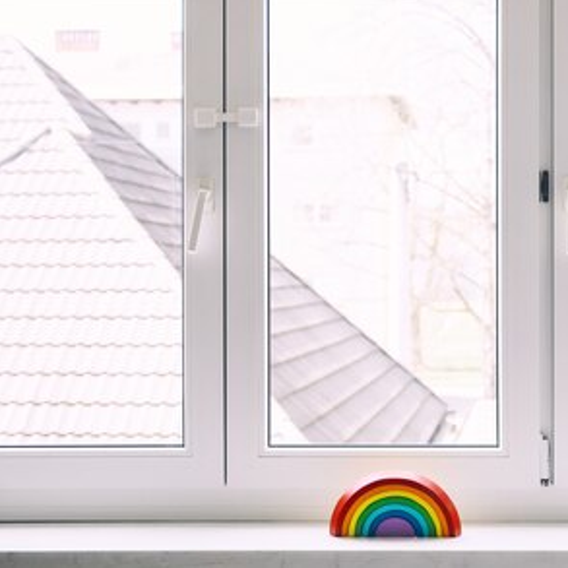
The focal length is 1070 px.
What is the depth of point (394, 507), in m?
1.841
